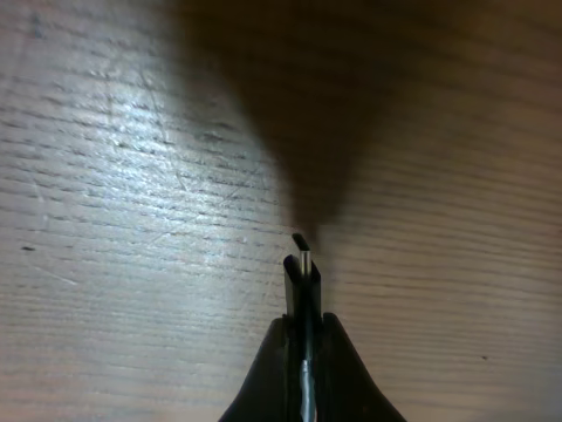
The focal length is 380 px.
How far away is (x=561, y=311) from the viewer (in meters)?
0.15

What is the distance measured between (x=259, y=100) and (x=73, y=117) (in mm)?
41

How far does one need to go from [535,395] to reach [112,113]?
0.759 feet

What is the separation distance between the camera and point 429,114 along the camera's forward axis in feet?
0.30

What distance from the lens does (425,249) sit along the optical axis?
0.389 feet

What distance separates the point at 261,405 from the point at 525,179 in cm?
9.5

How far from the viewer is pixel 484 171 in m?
0.10

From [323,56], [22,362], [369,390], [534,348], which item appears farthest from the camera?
[534,348]

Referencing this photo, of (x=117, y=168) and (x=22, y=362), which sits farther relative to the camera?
(x=22, y=362)

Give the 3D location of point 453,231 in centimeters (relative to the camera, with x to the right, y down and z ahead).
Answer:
(5.3, 0.6, 11.5)

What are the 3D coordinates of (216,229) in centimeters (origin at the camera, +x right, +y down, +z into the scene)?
(-1.8, 0.5, 10.5)

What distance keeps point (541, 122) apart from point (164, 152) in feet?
0.31

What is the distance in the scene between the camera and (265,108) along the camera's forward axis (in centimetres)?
8.6

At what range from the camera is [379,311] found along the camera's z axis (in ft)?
0.44

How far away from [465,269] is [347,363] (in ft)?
0.25

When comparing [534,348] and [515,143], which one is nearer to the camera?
[515,143]

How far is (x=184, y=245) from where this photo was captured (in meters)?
0.11

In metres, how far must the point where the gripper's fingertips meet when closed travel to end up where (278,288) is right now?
0.03

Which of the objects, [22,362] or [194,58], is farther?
[22,362]

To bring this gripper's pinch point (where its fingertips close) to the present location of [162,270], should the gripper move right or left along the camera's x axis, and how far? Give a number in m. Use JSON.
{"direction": "left", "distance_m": 0.038}

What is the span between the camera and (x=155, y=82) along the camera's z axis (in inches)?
3.18

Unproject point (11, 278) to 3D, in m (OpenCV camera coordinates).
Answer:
(-0.076, 0.019, 0.108)

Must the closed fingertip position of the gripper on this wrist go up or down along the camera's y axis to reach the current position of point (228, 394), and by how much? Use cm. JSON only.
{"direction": "down", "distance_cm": 4.1}

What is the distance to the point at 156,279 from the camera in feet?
0.38

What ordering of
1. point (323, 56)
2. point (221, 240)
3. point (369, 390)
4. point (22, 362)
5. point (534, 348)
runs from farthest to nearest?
point (534, 348), point (22, 362), point (221, 240), point (323, 56), point (369, 390)

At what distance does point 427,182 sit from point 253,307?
68 mm

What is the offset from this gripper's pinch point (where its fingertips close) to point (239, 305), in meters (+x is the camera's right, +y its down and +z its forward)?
(-0.017, -0.004, 0.030)
